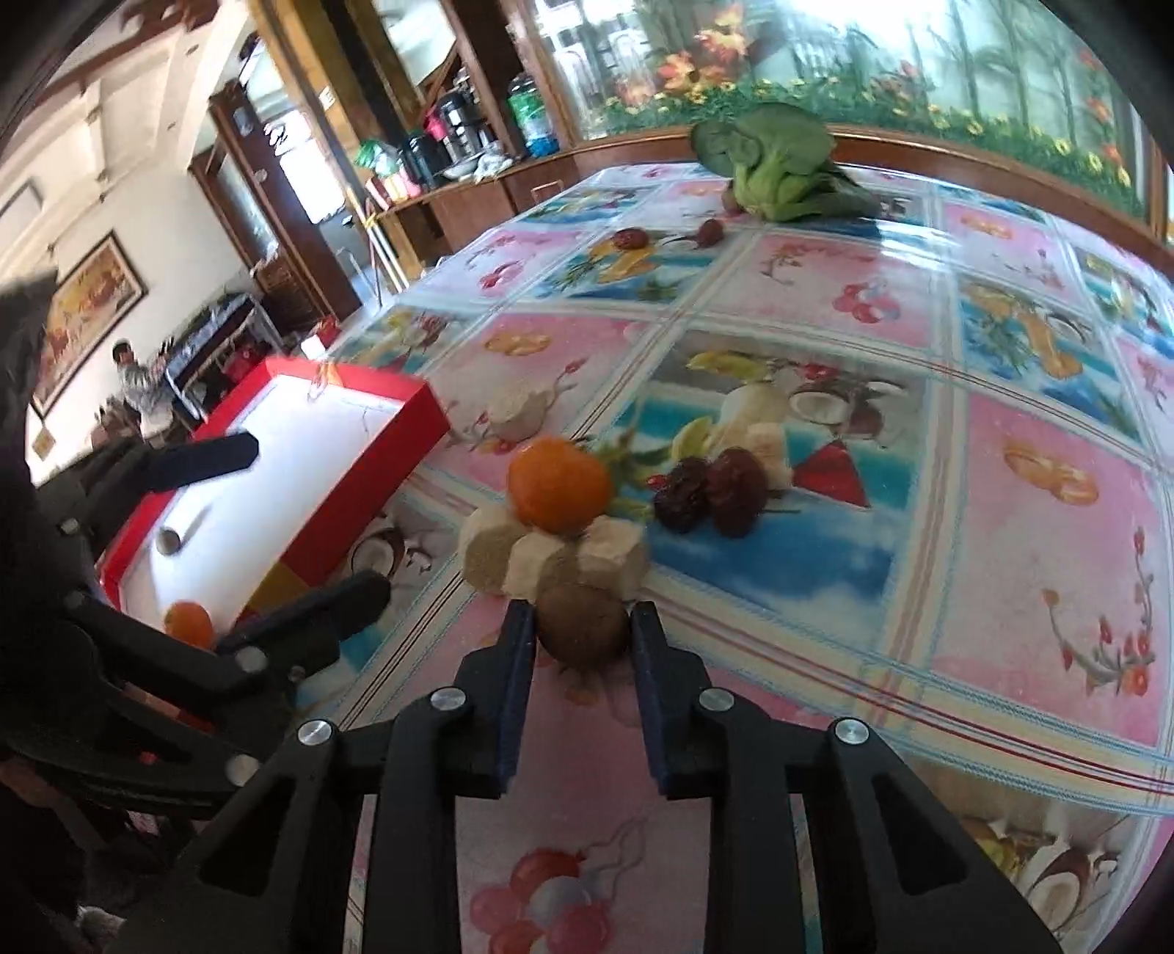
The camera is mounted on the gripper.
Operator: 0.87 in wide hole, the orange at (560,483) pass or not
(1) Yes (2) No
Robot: (2) No
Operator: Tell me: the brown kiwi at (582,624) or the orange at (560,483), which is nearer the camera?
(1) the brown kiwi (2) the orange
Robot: (1) the brown kiwi
